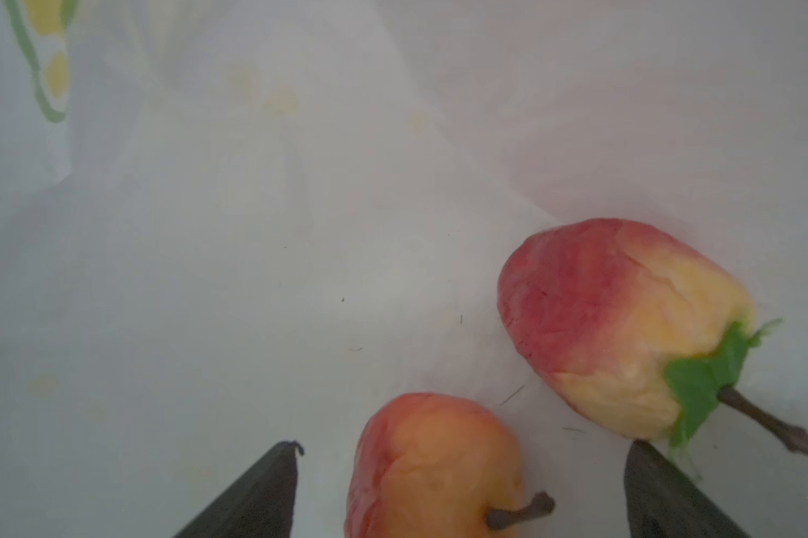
How far is the plastic bag near [235, 196] displaced sideways from the gripper fingers in cm? Format: JSON Count left as positive. -> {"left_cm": 13.4}
What's the approach distance from the fingertips to the plastic bag near [235, 196] in cm? Format: JSON -> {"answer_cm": 17.7}
